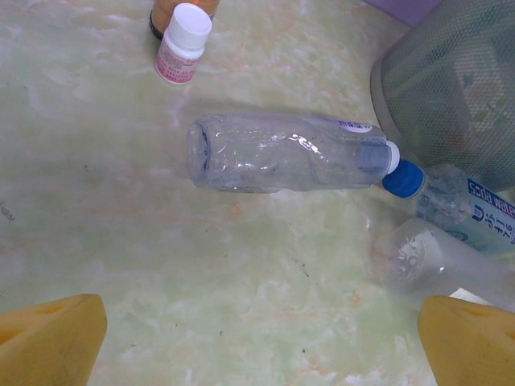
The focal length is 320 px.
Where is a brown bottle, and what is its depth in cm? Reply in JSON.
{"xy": [162, 12], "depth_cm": 22.1}
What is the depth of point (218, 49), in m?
0.273
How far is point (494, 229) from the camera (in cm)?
28.7
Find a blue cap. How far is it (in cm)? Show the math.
Position in the image: (403, 182)
Opposite edges: (393, 193), (417, 166)
Span in pixels = sqrt((417 - 393)^2 + (193 - 166)^2) = 36 px
Real span: about 3.2 cm
Depth = focal length * real span / span in pixels = 320 * 3.2 / 36 = 28.4 cm
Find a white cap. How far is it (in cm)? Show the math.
Position in the image: (188, 30)
Opposite edges: (171, 20), (208, 34)
Span in pixels = sqrt((208 - 171)^2 + (34 - 20)^2) = 40 px
Real span: about 2.4 cm
Depth = focal length * real span / span in pixels = 320 * 2.4 / 40 = 19.2 cm
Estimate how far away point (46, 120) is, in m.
0.187
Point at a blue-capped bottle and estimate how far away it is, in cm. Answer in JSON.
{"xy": [446, 197], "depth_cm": 27.5}
